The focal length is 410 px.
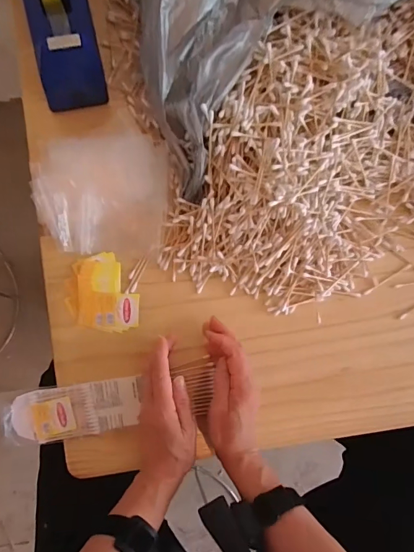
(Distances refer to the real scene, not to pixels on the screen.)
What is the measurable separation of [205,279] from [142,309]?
0.084 meters

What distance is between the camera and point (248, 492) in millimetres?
378

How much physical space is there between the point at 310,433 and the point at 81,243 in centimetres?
36.6

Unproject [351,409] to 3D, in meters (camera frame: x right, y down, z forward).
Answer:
(0.184, 0.173, 0.512)

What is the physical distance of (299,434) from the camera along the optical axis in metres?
0.498

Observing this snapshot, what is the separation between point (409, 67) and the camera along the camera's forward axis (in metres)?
0.533

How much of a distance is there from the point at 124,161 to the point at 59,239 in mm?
114

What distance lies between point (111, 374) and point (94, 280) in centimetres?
11.4

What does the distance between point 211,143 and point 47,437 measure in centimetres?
37.1

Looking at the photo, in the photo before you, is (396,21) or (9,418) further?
(396,21)

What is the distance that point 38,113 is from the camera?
1.636 feet

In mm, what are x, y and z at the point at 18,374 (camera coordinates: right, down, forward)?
(-443, 232, 901)

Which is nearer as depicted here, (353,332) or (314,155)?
(314,155)

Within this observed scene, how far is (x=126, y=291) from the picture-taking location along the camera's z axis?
48.0 cm

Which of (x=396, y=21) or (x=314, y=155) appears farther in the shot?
(x=396, y=21)

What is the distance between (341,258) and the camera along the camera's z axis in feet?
1.650

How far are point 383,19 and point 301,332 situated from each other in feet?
1.175

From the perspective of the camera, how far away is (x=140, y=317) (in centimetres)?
47.9

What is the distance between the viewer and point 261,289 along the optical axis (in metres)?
0.506

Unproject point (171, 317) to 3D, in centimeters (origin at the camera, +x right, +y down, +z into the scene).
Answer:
(-4.4, 5.2, 48.5)

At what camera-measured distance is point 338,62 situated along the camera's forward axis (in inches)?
18.59
